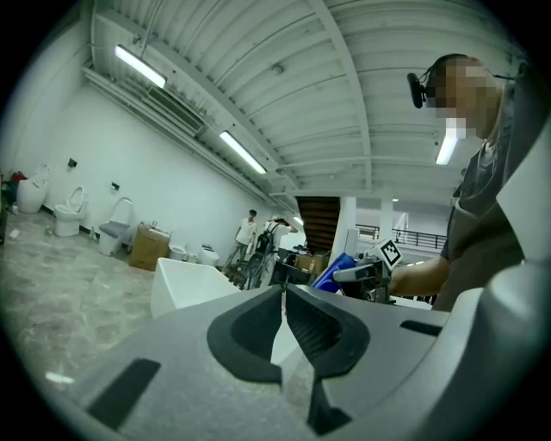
farther from camera (the surface at (194, 111) vs the surface at (398, 191)) ... The surface at (398, 191).
real distance the surface at (243, 101) to the surface at (270, 264) ... 2.73 metres.
depth reading for the surface at (243, 101) ... 1.56 metres.
camera range gap the surface at (323, 173) over the surface at (270, 264) ... 0.58 metres.
